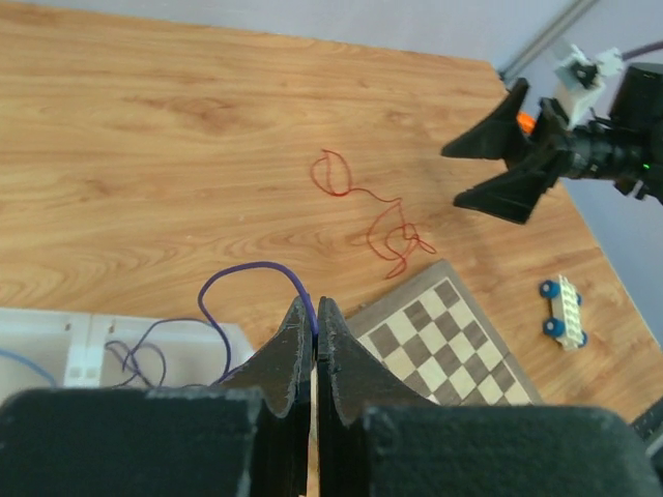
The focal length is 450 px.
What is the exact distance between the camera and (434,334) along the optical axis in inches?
20.51

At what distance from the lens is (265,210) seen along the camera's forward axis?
51.4 centimetres

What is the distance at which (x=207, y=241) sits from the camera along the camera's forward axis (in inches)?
18.18

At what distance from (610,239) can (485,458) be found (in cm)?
102.8

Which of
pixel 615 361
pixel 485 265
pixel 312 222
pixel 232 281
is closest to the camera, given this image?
pixel 232 281

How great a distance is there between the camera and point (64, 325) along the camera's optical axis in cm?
32.5

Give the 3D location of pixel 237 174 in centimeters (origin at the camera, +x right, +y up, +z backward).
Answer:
(-10.9, 8.6, -51.8)

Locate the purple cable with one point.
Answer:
(247, 266)

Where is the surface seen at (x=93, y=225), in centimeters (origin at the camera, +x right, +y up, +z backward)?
(-22.3, 2.2, -41.2)

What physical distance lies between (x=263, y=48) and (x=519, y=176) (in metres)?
0.400

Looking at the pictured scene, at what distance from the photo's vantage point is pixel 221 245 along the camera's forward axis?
18.40 inches

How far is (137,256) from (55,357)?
113 millimetres

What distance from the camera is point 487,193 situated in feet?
1.570

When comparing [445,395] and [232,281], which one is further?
[445,395]

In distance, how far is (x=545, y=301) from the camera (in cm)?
69.0

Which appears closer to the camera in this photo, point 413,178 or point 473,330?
point 473,330

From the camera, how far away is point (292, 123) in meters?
0.597

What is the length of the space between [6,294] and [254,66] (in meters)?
0.415
